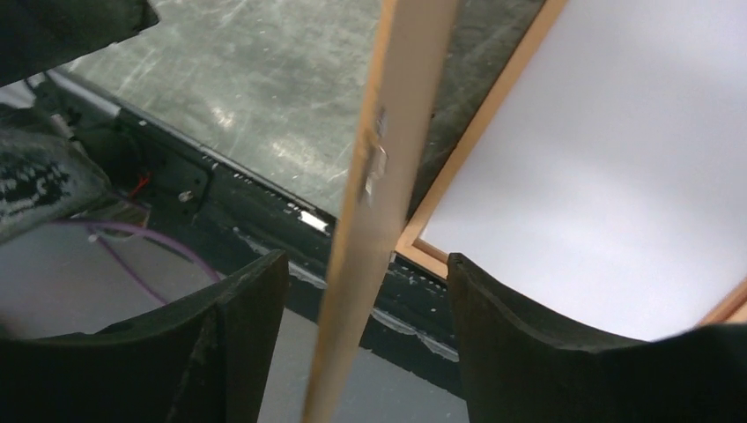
Q1. With 0.076 meters more along my pointing direction, would I still be short of the plain white sheet at column 592, row 207? (Y/N)
A1. Y

Q2. need to line the fingers up with the plain white sheet at column 592, row 207, which way, left or right? Use a full sentence.
A2. The lateral correction needed for the plain white sheet at column 592, row 207 is to the right.

